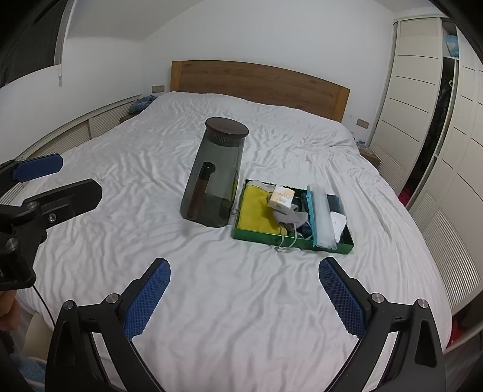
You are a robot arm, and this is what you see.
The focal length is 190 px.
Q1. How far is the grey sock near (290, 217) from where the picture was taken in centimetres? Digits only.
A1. 41.3

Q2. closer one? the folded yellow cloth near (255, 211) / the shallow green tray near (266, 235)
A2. shallow green tray

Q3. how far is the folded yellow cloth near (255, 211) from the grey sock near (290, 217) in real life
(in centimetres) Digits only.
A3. 8.4

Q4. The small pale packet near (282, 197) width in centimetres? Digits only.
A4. 4.8

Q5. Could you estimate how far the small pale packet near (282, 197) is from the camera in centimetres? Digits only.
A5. 42.1

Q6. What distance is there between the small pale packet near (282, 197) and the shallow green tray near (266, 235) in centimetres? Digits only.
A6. 9.9

